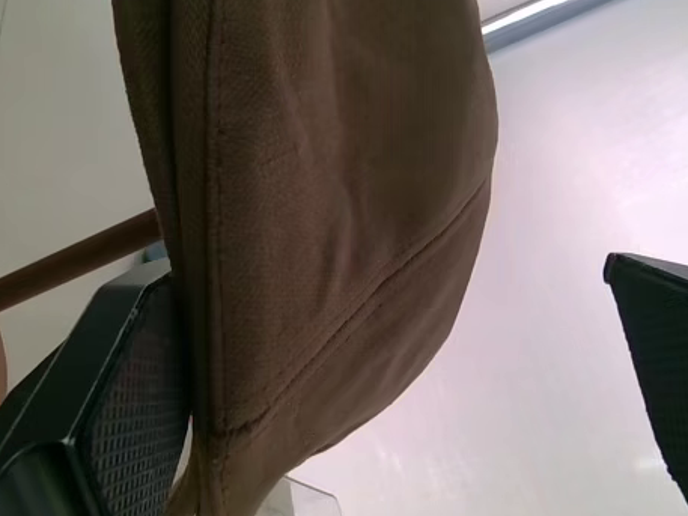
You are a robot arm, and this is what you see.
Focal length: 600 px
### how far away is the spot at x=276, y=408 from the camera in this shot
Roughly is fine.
4 inches

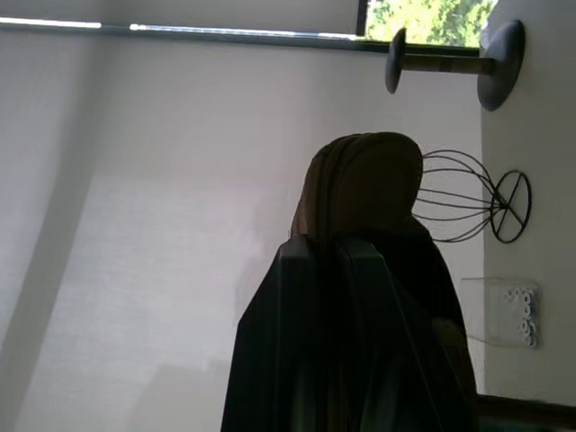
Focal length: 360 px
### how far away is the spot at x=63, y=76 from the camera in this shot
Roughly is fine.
40 inches

